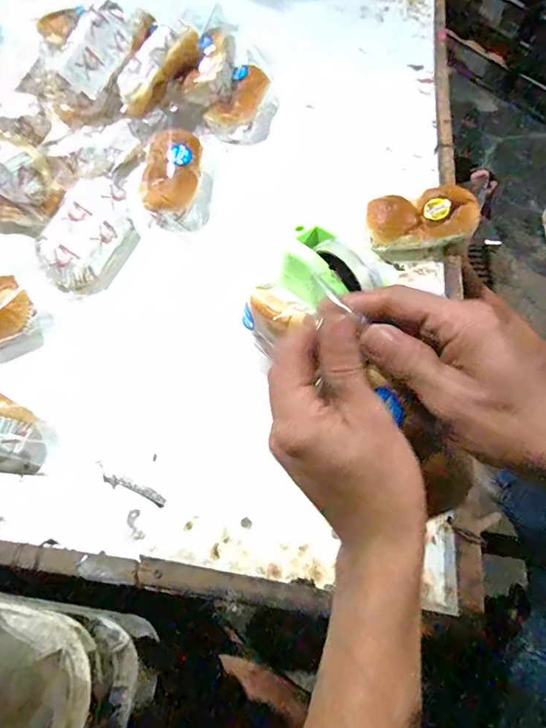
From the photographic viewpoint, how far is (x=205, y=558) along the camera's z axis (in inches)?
15.86

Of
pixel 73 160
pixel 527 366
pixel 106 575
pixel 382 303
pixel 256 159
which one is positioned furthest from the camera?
pixel 256 159

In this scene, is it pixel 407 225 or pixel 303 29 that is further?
pixel 303 29

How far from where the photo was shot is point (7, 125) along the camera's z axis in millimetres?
586

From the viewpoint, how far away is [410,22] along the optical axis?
2.912 ft

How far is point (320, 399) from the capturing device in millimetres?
220

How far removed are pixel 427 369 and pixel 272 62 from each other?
76.2 centimetres

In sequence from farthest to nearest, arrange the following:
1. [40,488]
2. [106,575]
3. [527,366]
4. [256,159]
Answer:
1. [256,159]
2. [40,488]
3. [106,575]
4. [527,366]

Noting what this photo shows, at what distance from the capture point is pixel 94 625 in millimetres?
389

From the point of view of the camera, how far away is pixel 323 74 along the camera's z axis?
796 millimetres

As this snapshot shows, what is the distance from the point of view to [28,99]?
594 mm

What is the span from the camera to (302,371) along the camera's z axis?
0.22 meters

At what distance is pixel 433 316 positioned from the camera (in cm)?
22.6

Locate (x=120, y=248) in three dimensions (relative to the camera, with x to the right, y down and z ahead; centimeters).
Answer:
(-19.3, -14.6, 56.8)

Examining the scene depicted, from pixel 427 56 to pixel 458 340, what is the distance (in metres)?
0.85

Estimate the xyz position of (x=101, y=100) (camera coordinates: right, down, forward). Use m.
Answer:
(-0.243, -0.374, 0.635)

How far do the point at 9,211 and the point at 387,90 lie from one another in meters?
0.65

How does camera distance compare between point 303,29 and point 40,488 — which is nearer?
point 40,488

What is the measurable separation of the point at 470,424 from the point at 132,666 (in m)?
0.35

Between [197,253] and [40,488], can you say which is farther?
[197,253]

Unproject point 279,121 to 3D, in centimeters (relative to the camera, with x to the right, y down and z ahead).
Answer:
(1.1, -39.7, 72.8)

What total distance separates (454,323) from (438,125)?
0.63 metres

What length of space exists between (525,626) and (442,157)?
0.61m
